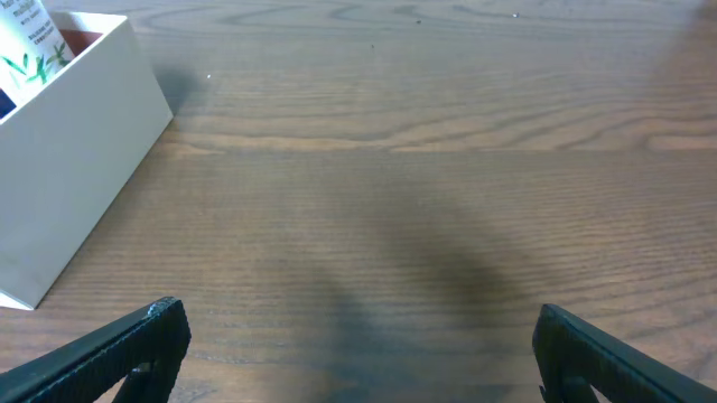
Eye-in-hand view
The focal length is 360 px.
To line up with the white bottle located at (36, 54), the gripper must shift left.
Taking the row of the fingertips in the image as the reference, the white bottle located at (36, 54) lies above it.
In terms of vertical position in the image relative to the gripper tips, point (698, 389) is further down.
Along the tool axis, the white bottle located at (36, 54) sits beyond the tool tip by 186 mm.
